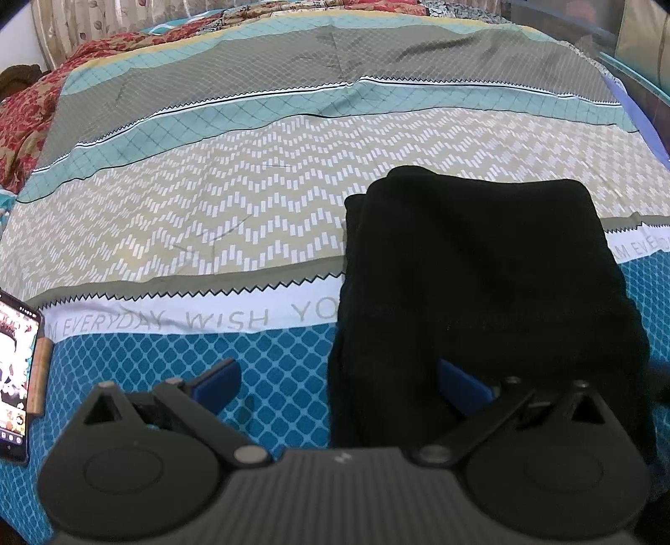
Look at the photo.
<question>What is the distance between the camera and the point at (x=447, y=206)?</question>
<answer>16.6 cm</answer>
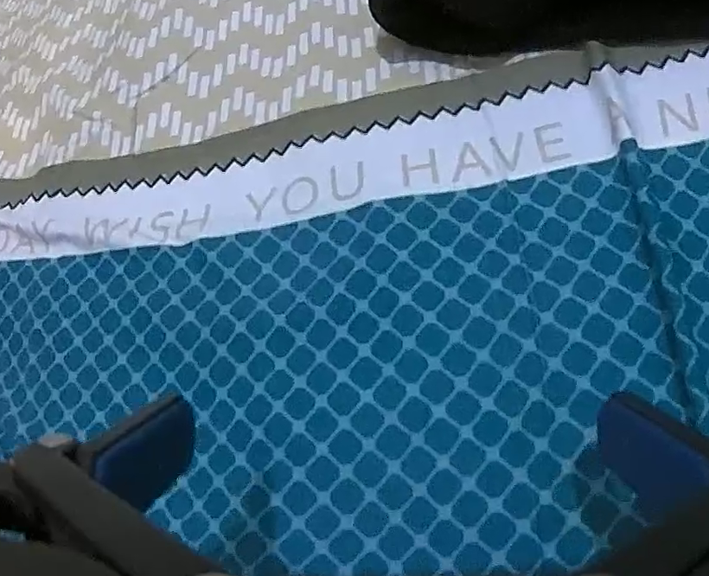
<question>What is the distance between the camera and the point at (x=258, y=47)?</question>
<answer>32.5 cm</answer>
